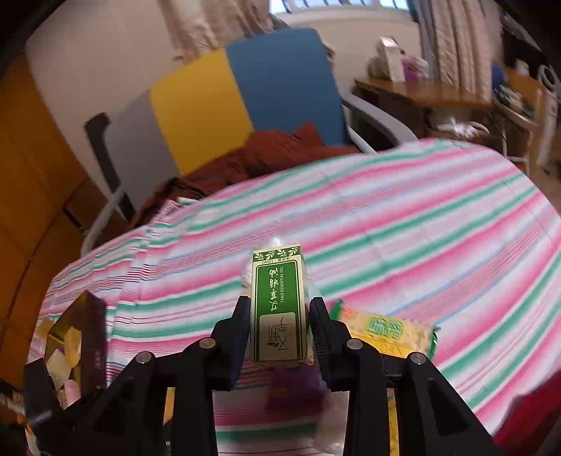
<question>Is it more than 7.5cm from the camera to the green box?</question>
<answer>yes</answer>
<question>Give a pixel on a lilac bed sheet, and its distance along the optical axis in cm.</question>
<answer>I can't spot any lilac bed sheet.</answer>
